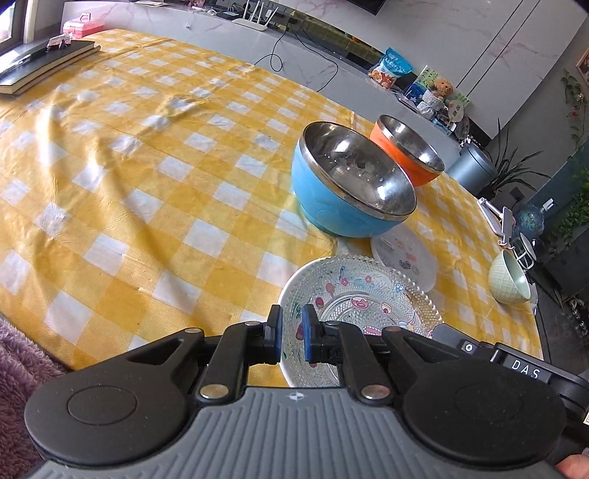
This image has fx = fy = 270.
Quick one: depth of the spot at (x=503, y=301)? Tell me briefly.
Roughly 1.1 feet.
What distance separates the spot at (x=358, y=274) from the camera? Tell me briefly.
Roughly 0.8 feet from the viewpoint.
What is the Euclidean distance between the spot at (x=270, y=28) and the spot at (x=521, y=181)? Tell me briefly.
Approximately 6.1 feet.
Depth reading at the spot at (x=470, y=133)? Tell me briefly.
5.1 feet, roughly.
